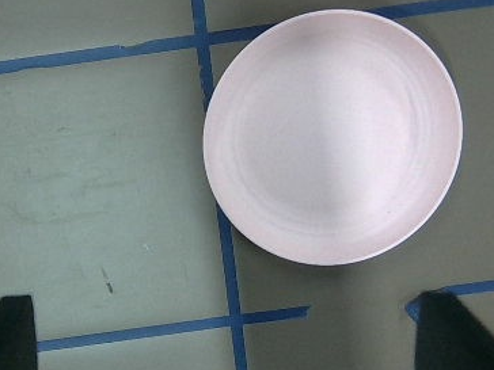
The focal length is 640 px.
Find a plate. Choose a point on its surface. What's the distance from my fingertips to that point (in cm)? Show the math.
Where the fingertips would meet: at (225, 308), depth ≈ 15.9 cm
Plate: at (335, 129), depth ≈ 50.6 cm
Forward = object depth − fingertip depth = 50.6 − 15.9 = 34.7 cm
Right of the fingertips ≈ 11.3 cm
Down from the fingertips ≈ -5.9 cm
Straight-line distance = √(forward² + right² + down²) = √(34.7² + 11.3² + (-5.9)²) = 37.0 cm
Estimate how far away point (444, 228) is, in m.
0.527
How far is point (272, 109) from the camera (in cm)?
50.1
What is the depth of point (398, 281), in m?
0.537
